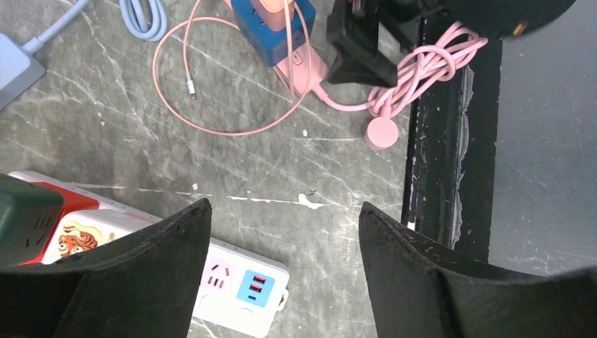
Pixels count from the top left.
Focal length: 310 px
Input: To bring the plug at column 21, row 68 horizontally closer to the white power strip at column 243, row 292, is moving it leftward in the image the wrong way? Answer in JSON.
Output: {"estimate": "yes"}
Input: For the plug at column 21, row 68 to come late in a sideways sweep across the picture, which side should the sweep start on, left or right? Answer in JSON.
Output: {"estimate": "right"}
Input: Were the photo printed and hung upside down on a wall, which of the white power strip at column 243, row 292 or the plug at column 21, row 68 would be seen nearer the ceiling? Answer in JSON.
Output: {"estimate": "the white power strip"}
Input: Scanning the gripper right-to-left across the camera view, does it line up with the white power strip at column 243, row 292 before or after crossing where it is now? Answer in JSON.
Output: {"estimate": "after"}
